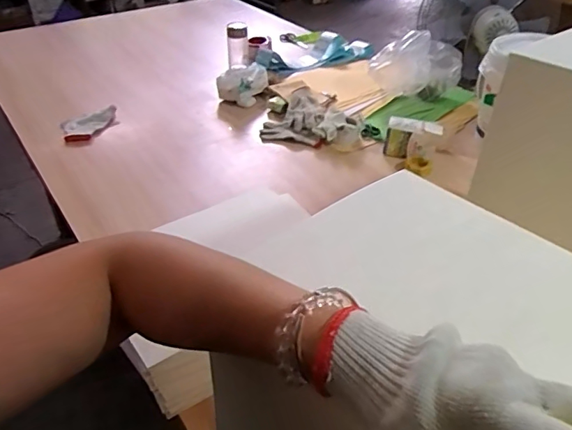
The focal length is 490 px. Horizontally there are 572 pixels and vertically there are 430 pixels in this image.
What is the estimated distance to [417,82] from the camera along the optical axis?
1.414m

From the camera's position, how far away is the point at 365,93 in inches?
57.55

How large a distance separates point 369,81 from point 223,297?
50.01 inches

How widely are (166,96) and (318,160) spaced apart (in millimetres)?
546

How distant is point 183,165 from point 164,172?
5.4 cm

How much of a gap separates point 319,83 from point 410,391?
1384 mm

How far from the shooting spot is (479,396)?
0.230 metres

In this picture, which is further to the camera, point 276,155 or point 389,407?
point 276,155

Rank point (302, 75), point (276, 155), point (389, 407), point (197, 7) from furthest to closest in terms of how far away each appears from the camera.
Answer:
1. point (197, 7)
2. point (302, 75)
3. point (276, 155)
4. point (389, 407)

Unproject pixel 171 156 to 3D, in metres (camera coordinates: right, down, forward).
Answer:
(-0.306, -0.157, 1.314)

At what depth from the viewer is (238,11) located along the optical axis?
7.061 feet

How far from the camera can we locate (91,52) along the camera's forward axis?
1789mm

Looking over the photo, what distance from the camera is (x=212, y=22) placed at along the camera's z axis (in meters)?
2.057

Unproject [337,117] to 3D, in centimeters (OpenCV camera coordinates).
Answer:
(13.6, -25.9, 131.0)

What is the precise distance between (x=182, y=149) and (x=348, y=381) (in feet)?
3.659

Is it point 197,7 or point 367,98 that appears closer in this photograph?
point 367,98

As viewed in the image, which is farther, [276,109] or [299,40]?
[299,40]

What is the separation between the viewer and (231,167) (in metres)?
1.243

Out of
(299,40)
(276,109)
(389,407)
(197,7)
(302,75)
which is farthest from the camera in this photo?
(197,7)

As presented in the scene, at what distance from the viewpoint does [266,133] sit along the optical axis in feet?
4.350

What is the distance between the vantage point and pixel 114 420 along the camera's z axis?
146.0cm

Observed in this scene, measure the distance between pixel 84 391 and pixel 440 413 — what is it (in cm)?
149.7

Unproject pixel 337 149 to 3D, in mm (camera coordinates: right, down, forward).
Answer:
(135, -172, 1299)
